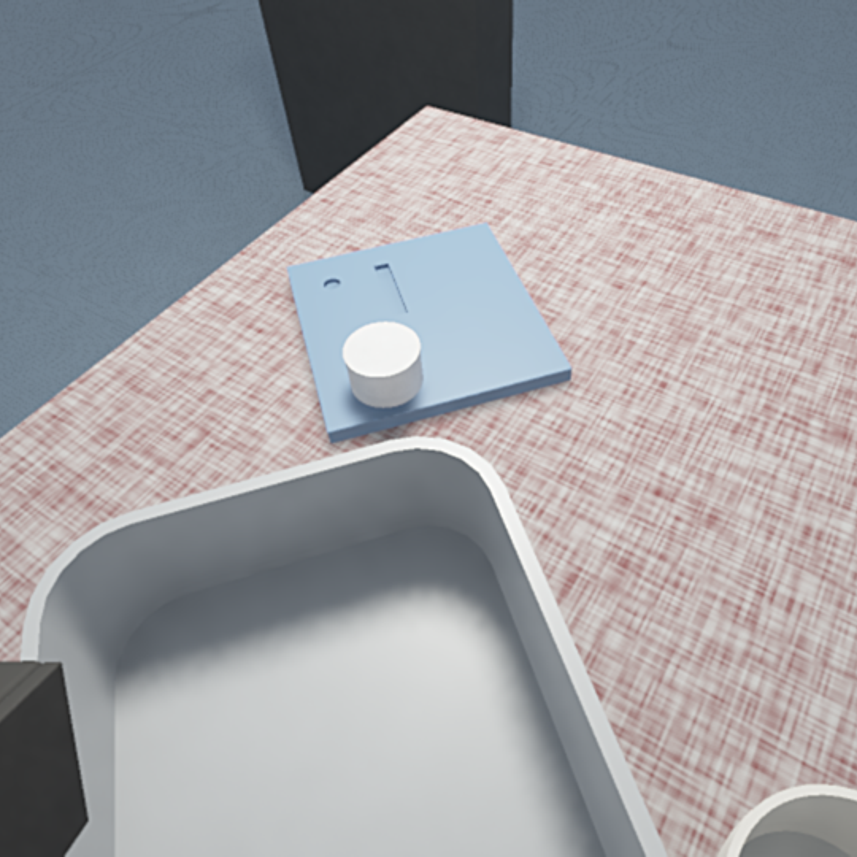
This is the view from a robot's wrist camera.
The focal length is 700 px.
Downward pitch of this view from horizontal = 51°
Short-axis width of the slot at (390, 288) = 0.4 inches
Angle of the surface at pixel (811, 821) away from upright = 9°
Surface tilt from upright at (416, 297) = 90°
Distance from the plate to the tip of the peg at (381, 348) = 1.1 inches
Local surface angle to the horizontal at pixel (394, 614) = 0°
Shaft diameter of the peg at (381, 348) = 1.8 inches
